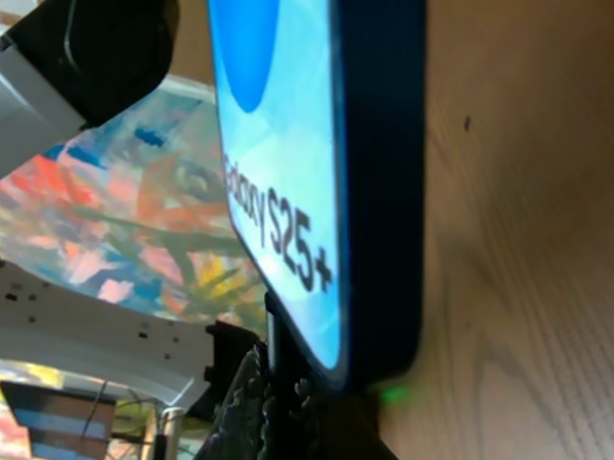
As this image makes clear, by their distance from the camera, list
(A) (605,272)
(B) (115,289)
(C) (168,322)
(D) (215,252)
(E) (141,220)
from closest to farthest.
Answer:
(A) (605,272) < (C) (168,322) < (E) (141,220) < (D) (215,252) < (B) (115,289)

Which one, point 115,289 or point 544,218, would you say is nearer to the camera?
point 544,218

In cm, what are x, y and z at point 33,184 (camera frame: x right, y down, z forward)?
(-62.4, -10.4, 97.4)

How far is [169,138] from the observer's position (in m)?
0.912

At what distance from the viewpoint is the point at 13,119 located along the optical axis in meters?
0.206

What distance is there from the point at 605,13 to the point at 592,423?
244 mm

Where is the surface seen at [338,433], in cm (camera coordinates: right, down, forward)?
(0.4, 2.9, 6.4)

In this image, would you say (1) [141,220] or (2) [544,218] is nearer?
(2) [544,218]

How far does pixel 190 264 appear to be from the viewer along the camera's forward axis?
123.7cm

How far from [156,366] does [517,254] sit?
28.8cm

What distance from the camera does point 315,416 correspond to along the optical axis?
0.068 meters

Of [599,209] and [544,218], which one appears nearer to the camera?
[599,209]

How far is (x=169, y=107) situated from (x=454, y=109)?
0.612 metres

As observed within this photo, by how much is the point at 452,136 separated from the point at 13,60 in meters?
0.341

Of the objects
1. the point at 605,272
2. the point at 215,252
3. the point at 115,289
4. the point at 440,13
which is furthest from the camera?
the point at 115,289

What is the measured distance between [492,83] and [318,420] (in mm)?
369

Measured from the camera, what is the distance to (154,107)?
0.852 m

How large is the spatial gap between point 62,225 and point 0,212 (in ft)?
0.471

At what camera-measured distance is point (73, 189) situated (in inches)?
39.26

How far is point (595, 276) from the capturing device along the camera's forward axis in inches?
10.31

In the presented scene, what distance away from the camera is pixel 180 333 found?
1.280 feet

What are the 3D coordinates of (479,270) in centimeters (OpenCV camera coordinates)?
(12.8, 3.0, 34.5)

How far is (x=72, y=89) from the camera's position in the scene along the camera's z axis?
19.9cm
